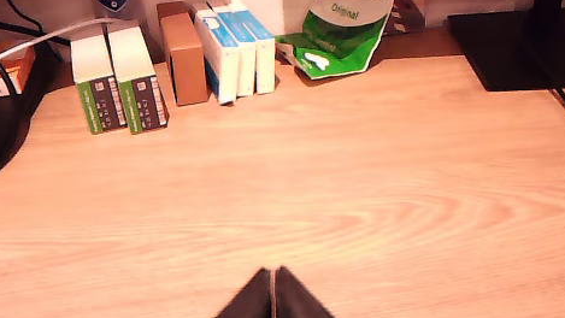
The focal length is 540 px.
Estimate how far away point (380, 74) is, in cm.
52.7
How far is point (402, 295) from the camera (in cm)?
29.0
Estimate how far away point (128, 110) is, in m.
0.452
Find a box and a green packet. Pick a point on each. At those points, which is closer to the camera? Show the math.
Box: at (182, 46), depth ≈ 48.1 cm
Green packet: at (343, 28), depth ≈ 56.3 cm
Comparison: 48.1 < 56.3
Answer: box
